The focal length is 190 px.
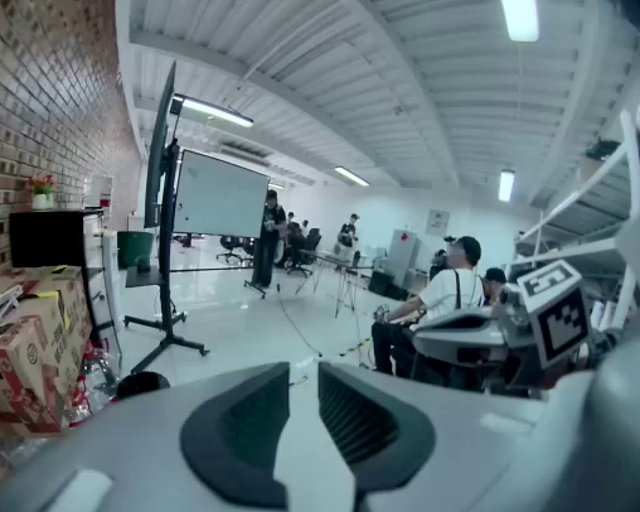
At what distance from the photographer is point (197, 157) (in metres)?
1.634

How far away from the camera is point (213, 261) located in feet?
12.078

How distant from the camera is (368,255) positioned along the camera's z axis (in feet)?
13.724

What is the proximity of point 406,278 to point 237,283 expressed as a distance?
3.385 m

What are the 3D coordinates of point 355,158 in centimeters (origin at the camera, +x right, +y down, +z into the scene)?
(81.5, -216.8, 402.6)

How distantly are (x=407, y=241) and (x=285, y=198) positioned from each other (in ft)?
11.395

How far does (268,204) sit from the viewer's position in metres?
2.684

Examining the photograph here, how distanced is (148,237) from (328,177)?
4.614 metres

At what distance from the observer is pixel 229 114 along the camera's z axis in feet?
6.613

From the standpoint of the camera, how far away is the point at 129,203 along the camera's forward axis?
305.3 centimetres

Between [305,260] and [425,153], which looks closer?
[425,153]

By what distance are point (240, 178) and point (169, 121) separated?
2590 millimetres

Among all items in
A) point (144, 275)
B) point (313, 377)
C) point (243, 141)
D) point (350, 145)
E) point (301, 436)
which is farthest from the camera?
point (243, 141)

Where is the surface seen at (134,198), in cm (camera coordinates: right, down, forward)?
(-437.5, -151.9, 327.7)

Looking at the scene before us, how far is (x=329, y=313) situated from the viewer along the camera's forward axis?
249.3cm

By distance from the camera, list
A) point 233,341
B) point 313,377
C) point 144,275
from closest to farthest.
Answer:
point 144,275 → point 313,377 → point 233,341

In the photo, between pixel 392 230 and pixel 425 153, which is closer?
pixel 425 153

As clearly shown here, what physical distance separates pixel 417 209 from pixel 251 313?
4213mm

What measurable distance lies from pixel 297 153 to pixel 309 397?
174.27 inches

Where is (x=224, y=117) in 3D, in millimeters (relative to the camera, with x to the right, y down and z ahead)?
(-1204, -1876, 2073)

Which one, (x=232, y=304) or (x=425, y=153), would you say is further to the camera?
(x=425, y=153)

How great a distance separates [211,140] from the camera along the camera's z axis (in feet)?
12.317

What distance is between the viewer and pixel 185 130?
3170 millimetres
